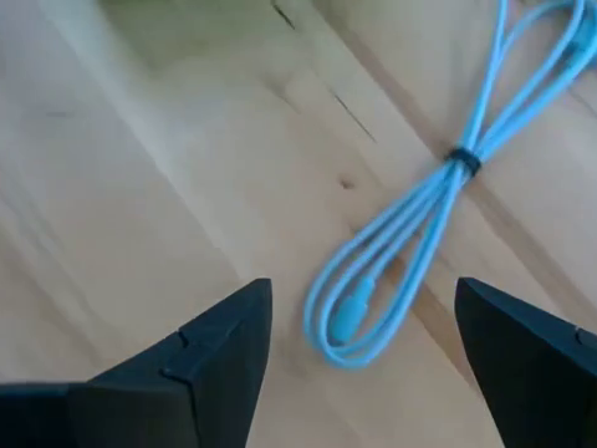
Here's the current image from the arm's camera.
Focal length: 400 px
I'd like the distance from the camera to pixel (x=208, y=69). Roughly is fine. Pixel (x=208, y=69) sits about 16 cm away.
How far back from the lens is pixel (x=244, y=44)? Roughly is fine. Somewhere near 16 cm.
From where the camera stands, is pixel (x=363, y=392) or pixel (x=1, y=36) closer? Pixel (x=363, y=392) is closest.
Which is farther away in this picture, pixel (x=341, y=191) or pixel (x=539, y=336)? I'd go with pixel (x=341, y=191).
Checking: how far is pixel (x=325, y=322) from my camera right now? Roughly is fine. Around 15 cm.
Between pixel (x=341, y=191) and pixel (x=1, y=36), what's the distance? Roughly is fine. ~15 cm
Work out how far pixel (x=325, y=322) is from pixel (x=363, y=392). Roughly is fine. That's roughly 3 cm.
